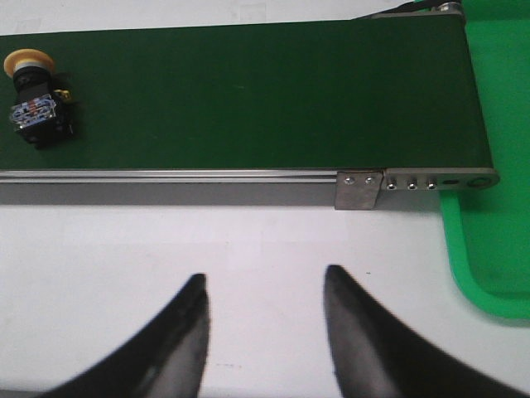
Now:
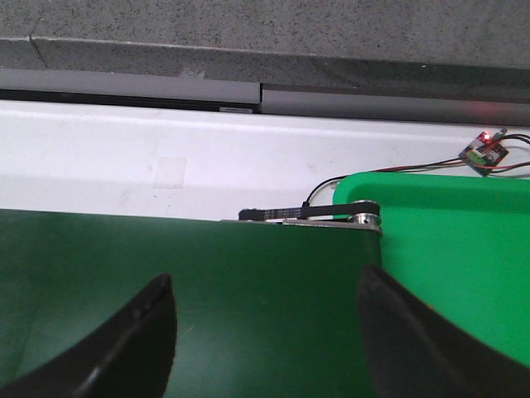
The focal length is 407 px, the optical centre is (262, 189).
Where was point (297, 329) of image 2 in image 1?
[396, 91]
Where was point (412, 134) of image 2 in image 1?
out of view
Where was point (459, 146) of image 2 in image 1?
out of view
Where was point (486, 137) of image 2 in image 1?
out of view
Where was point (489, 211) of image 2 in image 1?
out of view
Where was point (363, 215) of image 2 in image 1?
[446, 4]
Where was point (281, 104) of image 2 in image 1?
out of view
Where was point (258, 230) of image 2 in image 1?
[352, 24]
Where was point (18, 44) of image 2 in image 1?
out of view
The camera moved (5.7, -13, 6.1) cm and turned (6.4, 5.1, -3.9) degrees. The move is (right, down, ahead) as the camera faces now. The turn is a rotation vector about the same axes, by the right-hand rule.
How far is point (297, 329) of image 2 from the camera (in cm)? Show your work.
Same point in image 1: (396, 91)
Lens distortion: small
Without the rotation = (396, 91) rotated by (-6.4, -5.1, 3.9) degrees = (359, 148)
Disparity in y = 148 - 329 = -181 px
Pixels from centre = 148 - 189 = -41 px
Depth = (focal length × move down - pixels from centre × move ahead) / disparity = (407 × (-13) - (-41) × 6.1) / (-181) = (-5291 - (-250.1)) / (-181) = -5040.9 / (-181) = 27.9 cm
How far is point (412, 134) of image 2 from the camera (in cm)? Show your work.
Same point in image 1: out of view, so can't triangulate
Depth ≈ 45.6 cm
